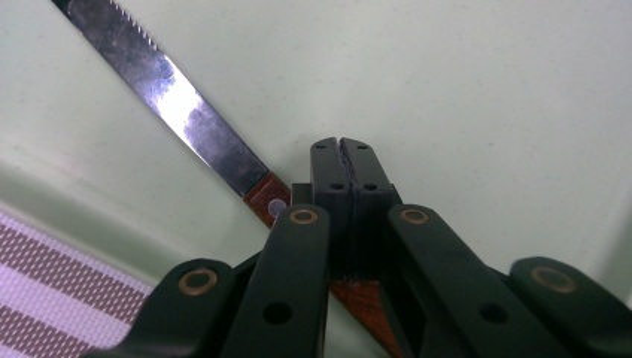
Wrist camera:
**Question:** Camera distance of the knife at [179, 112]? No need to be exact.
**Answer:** 0.10 meters

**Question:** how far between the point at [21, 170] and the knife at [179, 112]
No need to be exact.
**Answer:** 0.05 meters

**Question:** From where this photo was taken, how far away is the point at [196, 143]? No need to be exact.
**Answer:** 0.10 meters

